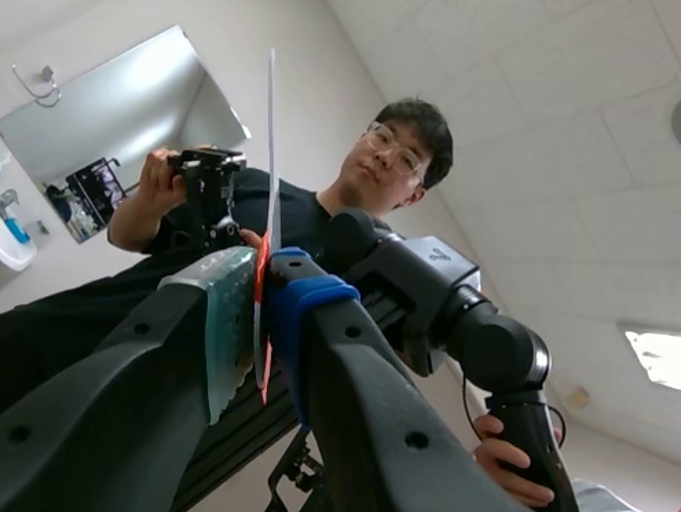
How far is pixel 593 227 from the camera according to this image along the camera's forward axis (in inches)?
75.79

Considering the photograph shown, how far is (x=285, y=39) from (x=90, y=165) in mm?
1003

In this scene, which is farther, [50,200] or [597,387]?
[597,387]

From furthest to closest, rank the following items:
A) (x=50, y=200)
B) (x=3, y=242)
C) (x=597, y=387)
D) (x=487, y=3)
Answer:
(x=597, y=387), (x=50, y=200), (x=3, y=242), (x=487, y=3)

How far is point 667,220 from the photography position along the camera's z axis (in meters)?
1.654

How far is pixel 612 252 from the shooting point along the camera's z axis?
6.310 feet

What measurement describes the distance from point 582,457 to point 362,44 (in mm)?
2222

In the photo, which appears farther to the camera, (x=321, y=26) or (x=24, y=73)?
(x=321, y=26)

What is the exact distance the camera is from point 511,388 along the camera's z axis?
25.26 inches

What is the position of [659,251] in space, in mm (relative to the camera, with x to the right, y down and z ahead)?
(1016, -15, 1752)

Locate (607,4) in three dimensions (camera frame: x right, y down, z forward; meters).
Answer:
(0.678, -0.639, 1.385)

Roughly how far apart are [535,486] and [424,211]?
2.079 metres

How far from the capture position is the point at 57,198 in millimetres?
2163

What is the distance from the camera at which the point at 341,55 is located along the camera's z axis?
2.435m

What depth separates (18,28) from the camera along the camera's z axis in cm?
187.2

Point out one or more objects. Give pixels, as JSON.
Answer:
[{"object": "person", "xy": [402, 154]}, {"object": "thin pale strip", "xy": [271, 108]}]

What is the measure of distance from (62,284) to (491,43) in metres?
1.853

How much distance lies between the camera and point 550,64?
1633 millimetres
